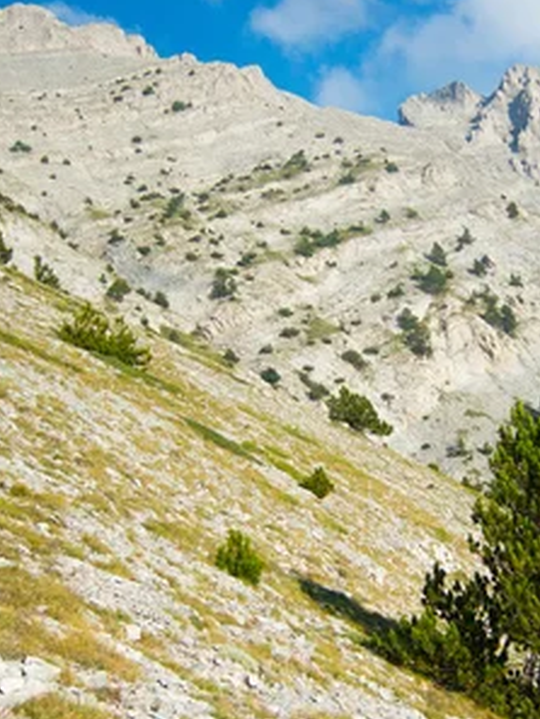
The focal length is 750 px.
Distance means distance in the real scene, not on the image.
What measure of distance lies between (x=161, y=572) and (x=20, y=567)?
358cm

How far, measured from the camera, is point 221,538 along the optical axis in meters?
20.3

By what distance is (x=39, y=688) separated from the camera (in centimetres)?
888

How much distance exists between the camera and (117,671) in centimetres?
1017

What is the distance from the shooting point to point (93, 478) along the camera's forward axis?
65.6 ft

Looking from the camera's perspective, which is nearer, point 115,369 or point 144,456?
point 144,456

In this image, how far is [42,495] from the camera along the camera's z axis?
17.0 m

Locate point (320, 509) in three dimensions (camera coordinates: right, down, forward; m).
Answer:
(2.04, 6.01, 29.30)

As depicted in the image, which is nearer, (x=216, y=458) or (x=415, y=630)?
(x=415, y=630)

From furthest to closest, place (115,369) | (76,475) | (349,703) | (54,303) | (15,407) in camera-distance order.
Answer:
(54,303) > (115,369) > (15,407) > (76,475) > (349,703)

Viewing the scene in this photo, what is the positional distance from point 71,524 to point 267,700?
647 cm

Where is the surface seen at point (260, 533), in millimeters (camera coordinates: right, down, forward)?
(-259, 5392, 22788)

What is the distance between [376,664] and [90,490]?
812cm

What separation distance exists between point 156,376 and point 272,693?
1217 inches

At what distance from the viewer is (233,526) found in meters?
22.0

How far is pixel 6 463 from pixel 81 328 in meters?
22.5

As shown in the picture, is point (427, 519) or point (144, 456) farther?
point (427, 519)

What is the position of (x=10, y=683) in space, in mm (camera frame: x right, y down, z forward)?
(-2951, 3760, 8742)

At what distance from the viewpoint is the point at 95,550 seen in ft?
49.4

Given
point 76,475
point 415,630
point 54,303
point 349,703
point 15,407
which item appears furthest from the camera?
point 54,303

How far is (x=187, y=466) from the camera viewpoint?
84.8 ft

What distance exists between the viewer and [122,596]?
13.3 metres

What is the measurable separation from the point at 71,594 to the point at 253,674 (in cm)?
325
